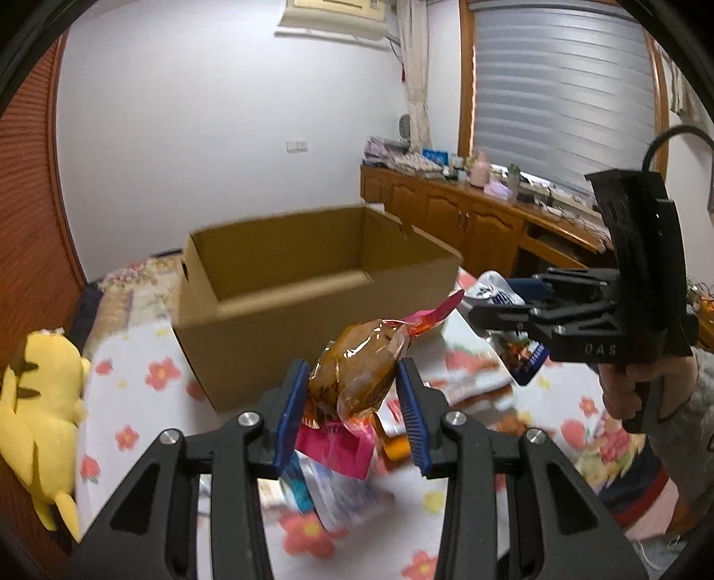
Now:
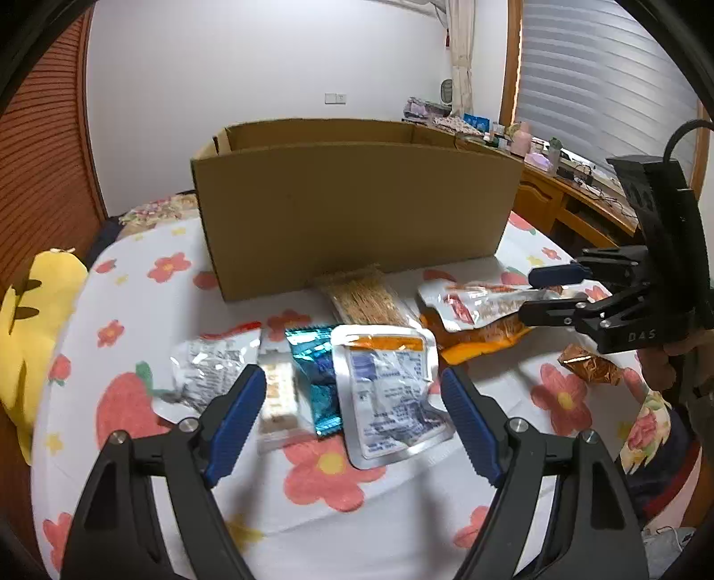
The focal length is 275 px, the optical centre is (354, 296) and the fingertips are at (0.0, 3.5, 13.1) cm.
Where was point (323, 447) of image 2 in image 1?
[305, 519]
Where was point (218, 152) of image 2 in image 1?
[192, 292]
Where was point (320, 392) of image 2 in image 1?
[298, 486]
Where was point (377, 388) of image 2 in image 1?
[334, 483]
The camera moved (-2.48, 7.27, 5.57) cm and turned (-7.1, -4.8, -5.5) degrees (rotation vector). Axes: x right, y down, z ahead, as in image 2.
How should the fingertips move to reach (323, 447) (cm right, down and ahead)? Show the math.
Match in image 1: (305, 519)
Lens distortion: too large to triangulate
Estimated depth ~ 13.4 cm
Right of the camera ~ -1.7 cm
Down from the camera ~ 8.3 cm
From the fingertips = (right, down, depth) - fingertips = (-1.7, 8.3, 13.4) - (0.0, 3.5, 13.1) = (-1.7, 4.8, 0.3) cm
Would the fingertips close on that exact spot? no
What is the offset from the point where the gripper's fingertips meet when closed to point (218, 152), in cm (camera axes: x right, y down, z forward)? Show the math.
Match in image 1: (192, 292)
Lens distortion: too large to triangulate
Estimated depth ~ 22.1 cm
Right of the camera ~ -13.5 cm
Down from the camera ~ -14.2 cm
From the fingertips = (right, down, depth) - fingertips = (-13.5, -14.2, 22.1) - (0.0, 3.5, 13.1) = (-13.5, -17.7, 9.0) cm
Would the fingertips close on that exact spot? no
